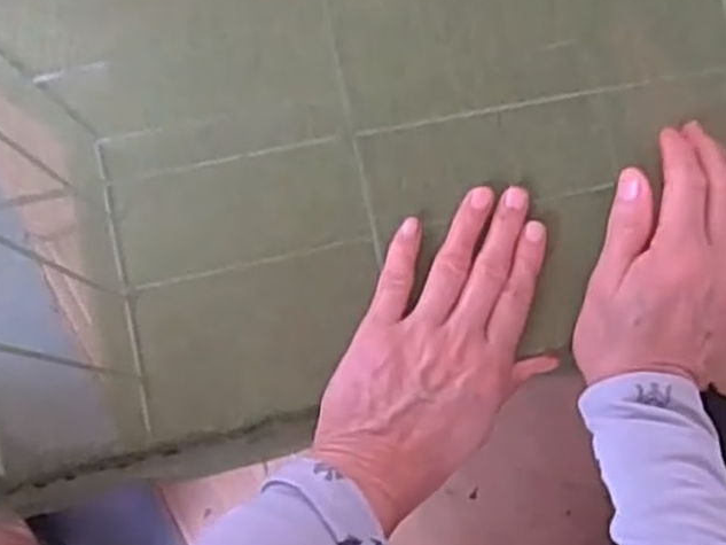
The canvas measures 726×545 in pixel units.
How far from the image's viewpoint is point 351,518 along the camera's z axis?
0.391m

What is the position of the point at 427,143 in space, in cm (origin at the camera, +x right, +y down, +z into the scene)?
(3.6, -6.5, 46.7)

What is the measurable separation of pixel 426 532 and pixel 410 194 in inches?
13.03

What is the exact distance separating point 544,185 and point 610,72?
0.228 feet

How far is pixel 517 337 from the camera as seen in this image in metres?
0.436

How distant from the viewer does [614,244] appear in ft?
1.376

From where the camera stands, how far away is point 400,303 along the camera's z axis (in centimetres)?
43.5

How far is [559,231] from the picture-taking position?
45.9 cm

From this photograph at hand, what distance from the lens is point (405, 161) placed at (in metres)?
0.466

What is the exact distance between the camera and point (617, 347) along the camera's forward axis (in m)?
0.410

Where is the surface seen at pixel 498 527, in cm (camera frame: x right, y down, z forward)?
(10.8, 19.9, 68.1)

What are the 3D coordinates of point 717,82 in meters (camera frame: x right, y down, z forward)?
(0.187, -0.099, 0.461)

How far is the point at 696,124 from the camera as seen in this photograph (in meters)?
0.446

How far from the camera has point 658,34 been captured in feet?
1.535
